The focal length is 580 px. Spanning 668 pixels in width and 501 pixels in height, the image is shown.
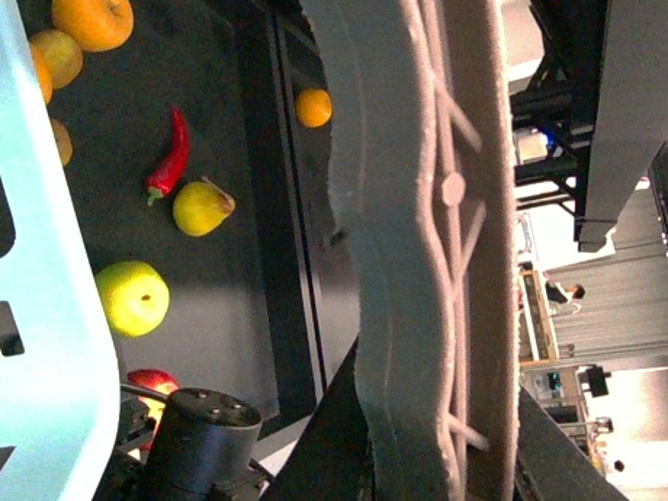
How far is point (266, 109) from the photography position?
963 millimetres

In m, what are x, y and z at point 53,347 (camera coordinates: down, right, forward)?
(0.037, -0.109, 0.231)

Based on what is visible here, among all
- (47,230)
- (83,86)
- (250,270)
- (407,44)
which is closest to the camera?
(407,44)

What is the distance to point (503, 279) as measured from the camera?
0.07 m

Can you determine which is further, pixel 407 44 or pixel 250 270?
pixel 250 270

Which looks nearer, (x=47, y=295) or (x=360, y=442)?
(x=360, y=442)

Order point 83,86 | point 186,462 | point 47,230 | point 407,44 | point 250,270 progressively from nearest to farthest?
point 407,44, point 47,230, point 186,462, point 83,86, point 250,270

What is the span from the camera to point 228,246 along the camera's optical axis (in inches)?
34.20

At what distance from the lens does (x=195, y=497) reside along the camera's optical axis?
325 millimetres

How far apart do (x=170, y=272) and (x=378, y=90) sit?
2.326ft

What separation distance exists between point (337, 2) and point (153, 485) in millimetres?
321

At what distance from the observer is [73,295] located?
221 mm

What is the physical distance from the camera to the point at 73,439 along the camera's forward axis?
0.23 m

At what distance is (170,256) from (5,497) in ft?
1.78

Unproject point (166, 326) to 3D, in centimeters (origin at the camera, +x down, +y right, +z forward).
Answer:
(9.0, -20.2, 71.4)

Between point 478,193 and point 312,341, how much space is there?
87.5cm

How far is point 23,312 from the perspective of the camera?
0.23 meters

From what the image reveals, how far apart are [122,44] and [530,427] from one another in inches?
29.93

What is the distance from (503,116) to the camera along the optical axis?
0.07m

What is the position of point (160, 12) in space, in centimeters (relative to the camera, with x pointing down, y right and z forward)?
(-33.3, -24.2, 79.9)

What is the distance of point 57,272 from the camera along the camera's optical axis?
22.0 centimetres

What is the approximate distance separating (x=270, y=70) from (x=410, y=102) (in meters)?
0.96

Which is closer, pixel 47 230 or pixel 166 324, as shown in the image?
pixel 47 230
